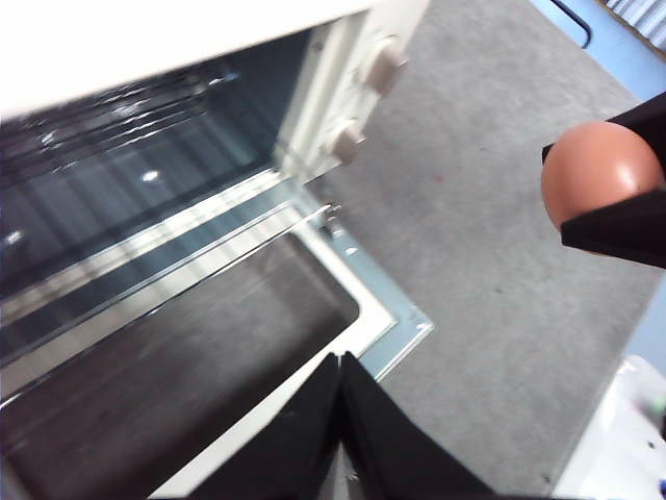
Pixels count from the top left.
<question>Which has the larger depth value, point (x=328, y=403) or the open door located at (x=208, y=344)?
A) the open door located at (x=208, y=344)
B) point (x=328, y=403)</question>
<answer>A</answer>
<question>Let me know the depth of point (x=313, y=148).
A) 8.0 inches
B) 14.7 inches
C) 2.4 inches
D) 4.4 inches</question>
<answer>B</answer>
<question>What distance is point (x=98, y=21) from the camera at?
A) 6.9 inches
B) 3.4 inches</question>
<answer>A</answer>
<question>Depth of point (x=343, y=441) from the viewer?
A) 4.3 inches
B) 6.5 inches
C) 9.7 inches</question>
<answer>A</answer>
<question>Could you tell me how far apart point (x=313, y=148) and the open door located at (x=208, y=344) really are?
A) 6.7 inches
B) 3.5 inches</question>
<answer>A</answer>
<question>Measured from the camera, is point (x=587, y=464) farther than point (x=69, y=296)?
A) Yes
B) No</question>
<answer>A</answer>
